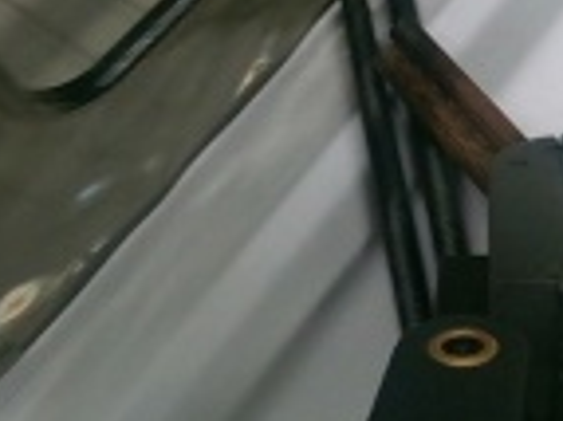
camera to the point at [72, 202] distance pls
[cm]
roughly 10.9 cm
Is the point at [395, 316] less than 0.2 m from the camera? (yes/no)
yes
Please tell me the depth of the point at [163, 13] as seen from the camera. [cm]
roughly 10.1 cm
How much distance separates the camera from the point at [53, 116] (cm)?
roughly 9.5 cm
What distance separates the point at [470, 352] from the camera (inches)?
roughly 2.6 in
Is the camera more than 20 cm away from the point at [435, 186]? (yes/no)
no
